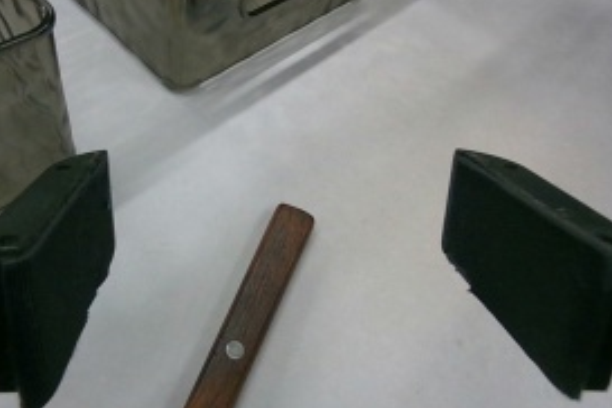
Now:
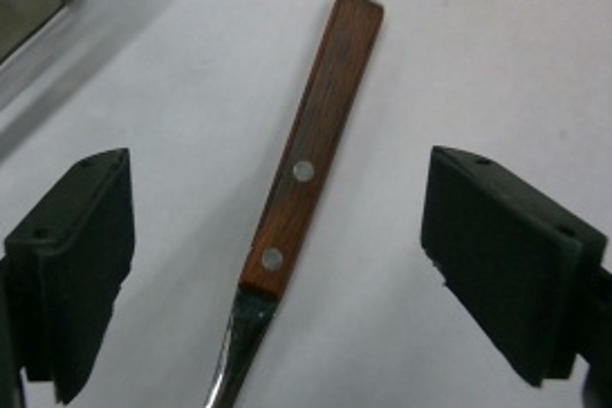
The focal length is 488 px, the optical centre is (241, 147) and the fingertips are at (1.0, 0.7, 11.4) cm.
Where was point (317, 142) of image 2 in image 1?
[249, 325]
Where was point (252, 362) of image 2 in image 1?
out of view
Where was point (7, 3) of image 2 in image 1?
[5, 173]
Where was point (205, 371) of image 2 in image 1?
out of view
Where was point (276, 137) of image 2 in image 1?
[214, 319]
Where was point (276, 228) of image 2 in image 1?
[204, 403]
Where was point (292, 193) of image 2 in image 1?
[223, 370]
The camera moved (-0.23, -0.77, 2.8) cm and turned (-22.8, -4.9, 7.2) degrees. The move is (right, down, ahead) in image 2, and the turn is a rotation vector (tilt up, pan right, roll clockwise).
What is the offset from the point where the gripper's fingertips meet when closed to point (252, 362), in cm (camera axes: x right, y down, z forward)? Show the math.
In image 1: out of view, so can't triangulate
Estimated depth: about 13.7 cm
Right of the camera = (x - centre x) * depth / focal length = (252 - 241) * 13.7 / 488 = 0.3 cm
Down from the camera = (y - centre y) * depth / focal length = (362 - 147) * 13.7 / 488 = 6.0 cm
Offset = (right, down, depth) - fingertips = (0.3, 6.0, 13.7) - (1.0, 0.7, 11.4) = (-0.7, 5.3, 2.3) cm
Between the fingers? no
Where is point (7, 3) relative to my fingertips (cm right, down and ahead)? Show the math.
In image 1: (5, 173)
Lens distortion: small
With the camera's turn undone = (5, 173) rotated by (22.8, 4.9, -7.2) degrees = (38, 3)
Disparity in x = 38 - 7 = 31 px
Pixels from centre = 38 - 241 = -203 px
Depth = (focal length * move right - pixels from centre * move ahead) / disparity = (488 * (-0.23) - (-203) * 2.8) / 31 = (-112.24 - (-568.4)) / 31 = 456.16 / 31 = 14.7 cm
Right of the camera = (x - centre x) * depth / focal length = (7 - 241) * 14.7 / 488 = -7.0 cm
Down from the camera = (y - centre y) * depth / focal length = (3 - 147) * 14.7 / 488 = -4.3 cm
Offset = (right, down, depth) - fingertips = (-7.0, -4.3, 14.7) - (1.0, 0.7, 11.4) = (-8.0, -5.0, 3.3) cm
Between the fingers? no
